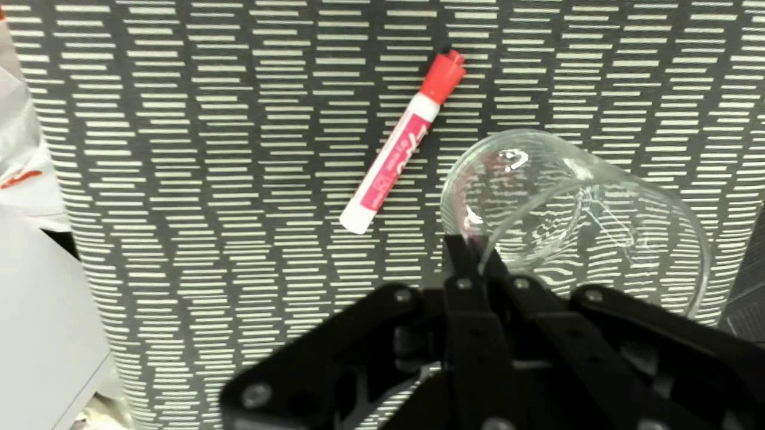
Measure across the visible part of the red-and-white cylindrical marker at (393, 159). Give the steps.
Actual size: about 12.1 cm
Opposite edges: (350, 231), (458, 52)
Apparent size = sqrt((458 - 350)^2 + (231 - 52)^2) = 209 px
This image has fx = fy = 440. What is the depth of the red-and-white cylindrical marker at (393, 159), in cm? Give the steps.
Distance from the camera = focal length * actual size / apparent size = 440 * 12.1 / 209 = 25.5 cm
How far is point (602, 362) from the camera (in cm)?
8.8
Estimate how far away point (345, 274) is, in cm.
30.4
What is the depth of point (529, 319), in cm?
10.7
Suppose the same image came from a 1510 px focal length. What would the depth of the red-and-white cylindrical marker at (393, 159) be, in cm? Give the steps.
Distance from the camera = focal length * actual size / apparent size = 1510 * 12.1 / 209 = 87.4 cm
